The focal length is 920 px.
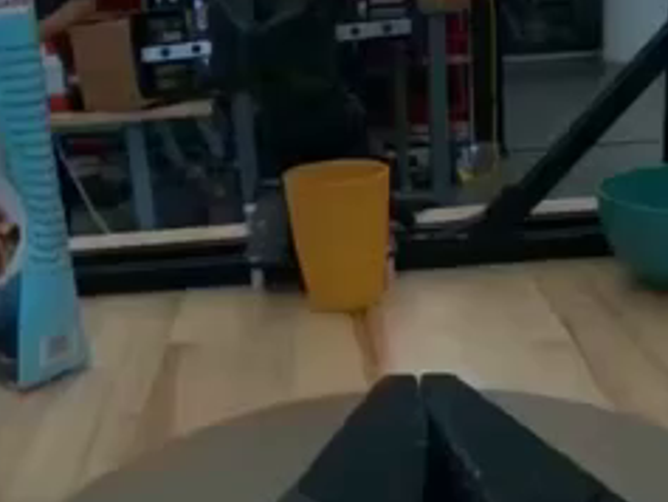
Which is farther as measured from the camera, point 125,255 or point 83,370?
point 125,255

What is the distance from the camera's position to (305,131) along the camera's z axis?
725 millimetres

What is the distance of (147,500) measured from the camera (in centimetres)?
45.8

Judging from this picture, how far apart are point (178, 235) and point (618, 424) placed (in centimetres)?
51.4

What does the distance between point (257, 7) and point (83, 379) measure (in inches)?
10.63

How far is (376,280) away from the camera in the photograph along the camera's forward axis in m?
0.698

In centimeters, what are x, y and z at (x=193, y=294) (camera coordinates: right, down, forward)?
(-11.7, 3.6, 76.1)

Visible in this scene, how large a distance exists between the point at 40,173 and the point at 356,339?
0.238 m

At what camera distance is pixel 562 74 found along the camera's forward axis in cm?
480.5

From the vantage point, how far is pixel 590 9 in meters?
4.701

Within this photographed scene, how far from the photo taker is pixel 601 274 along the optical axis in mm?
734

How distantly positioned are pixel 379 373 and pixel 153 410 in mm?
144

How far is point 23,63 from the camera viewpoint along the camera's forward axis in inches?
21.62

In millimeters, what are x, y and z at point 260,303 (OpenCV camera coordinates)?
(-58, 42, 727)

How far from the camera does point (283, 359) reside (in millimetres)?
620

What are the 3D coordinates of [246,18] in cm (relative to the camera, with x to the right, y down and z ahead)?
(-5.3, -14.1, 55.7)

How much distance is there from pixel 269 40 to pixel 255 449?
0.241 metres

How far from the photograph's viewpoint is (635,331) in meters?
0.618

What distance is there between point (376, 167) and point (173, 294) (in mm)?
203
